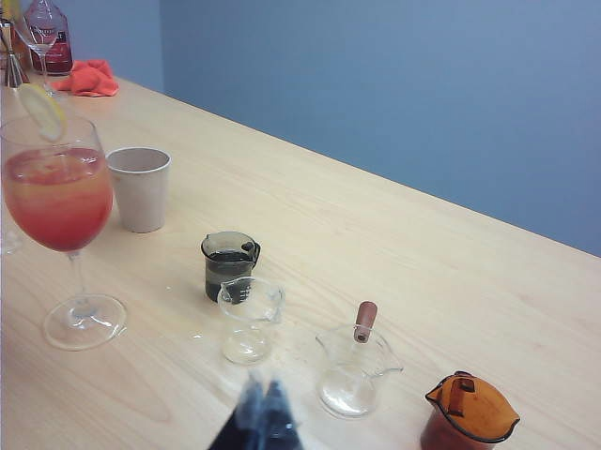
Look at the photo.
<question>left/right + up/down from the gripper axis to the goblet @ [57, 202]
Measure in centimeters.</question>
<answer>left 17.9 cm, down 7.1 cm</answer>
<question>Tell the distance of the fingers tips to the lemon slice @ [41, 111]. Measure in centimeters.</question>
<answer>33.4 cm</answer>
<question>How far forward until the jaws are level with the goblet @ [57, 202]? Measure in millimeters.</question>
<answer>213 mm</answer>
